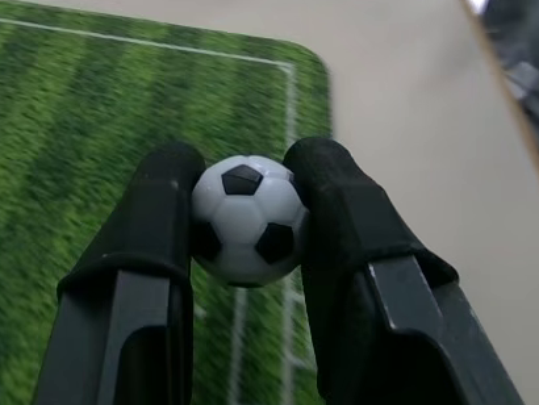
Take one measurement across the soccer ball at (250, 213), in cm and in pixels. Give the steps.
Physical size ~ 2.1 cm
Edges: (250, 155), (250, 285)
Size in pixels = 285 - 155 = 130 px
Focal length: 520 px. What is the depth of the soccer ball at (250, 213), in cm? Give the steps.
Depth = focal length * physical size / size in pixels = 520 * 2.1 / 130 = 8.4 cm
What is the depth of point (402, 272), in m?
0.063
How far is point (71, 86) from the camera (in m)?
0.178
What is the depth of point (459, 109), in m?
0.180
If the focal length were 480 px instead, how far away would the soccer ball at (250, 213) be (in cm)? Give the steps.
Depth = focal length * physical size / size in pixels = 480 * 2.1 / 130 = 7.8 cm
